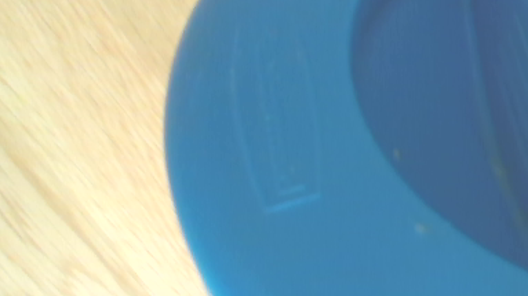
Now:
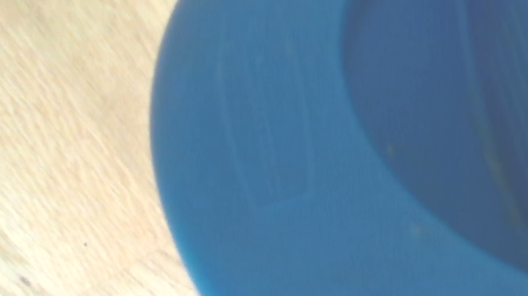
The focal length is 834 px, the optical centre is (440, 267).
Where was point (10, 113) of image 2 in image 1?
[143, 156]
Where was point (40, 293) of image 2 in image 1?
out of view
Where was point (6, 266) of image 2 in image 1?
out of view
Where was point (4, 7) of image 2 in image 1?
[140, 56]
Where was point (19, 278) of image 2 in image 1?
out of view
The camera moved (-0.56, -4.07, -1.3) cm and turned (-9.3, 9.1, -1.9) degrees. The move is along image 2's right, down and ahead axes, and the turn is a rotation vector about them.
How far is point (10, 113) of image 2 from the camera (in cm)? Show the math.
Match in image 1: (143, 156)
Lens distortion: too large to triangulate
Depth by eye ≈ 29.5 cm
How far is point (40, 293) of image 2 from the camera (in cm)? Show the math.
Match in image 1: out of view, so can't triangulate
Depth by eye ≈ 32.2 cm
